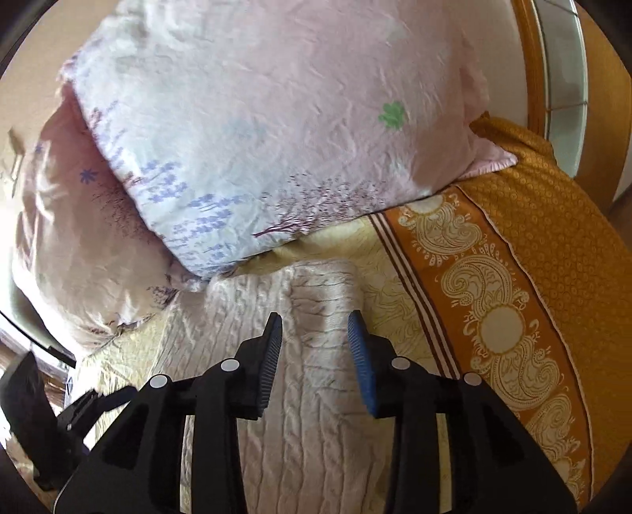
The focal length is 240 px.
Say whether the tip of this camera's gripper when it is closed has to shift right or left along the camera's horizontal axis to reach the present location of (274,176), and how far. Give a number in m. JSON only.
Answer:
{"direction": "left", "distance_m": 0.037}

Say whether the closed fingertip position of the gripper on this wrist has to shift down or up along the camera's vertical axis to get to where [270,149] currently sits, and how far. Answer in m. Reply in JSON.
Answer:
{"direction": "up", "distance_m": 0.124}

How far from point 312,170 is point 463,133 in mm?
199

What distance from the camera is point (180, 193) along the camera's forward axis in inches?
8.76

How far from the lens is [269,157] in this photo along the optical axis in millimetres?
189

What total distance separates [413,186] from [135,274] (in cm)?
37.7

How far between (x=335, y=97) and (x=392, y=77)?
1.94 inches

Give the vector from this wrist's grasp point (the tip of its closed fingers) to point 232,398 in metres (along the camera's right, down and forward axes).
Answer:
(-0.027, 0.007, -0.067)

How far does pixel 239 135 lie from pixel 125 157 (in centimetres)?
16.2

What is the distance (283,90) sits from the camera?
14.9 cm

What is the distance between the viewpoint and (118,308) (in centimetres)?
30.5

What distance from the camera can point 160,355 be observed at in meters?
0.212

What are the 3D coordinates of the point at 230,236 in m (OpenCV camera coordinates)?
(-0.097, -0.023, 0.264)

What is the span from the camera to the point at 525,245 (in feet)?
0.524

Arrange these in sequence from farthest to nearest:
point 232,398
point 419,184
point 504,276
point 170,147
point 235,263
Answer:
point 235,263
point 419,184
point 170,147
point 504,276
point 232,398

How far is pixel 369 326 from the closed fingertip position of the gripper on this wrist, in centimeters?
6.9

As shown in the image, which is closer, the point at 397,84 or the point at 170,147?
the point at 397,84

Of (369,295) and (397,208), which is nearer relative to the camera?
(369,295)

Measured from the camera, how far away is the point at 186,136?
174mm

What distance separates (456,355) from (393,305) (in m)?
0.067

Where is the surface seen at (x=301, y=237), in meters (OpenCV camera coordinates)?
(-0.017, -0.022, 0.281)

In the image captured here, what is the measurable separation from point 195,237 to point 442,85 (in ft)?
1.014

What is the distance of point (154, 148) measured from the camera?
0.185 m

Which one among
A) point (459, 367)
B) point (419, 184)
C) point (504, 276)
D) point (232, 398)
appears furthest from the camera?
point (419, 184)

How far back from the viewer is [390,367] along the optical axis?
0.074m

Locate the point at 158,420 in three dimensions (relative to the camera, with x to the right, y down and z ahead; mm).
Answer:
(-44, 46, 47)

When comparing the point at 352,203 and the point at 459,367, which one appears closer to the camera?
the point at 459,367
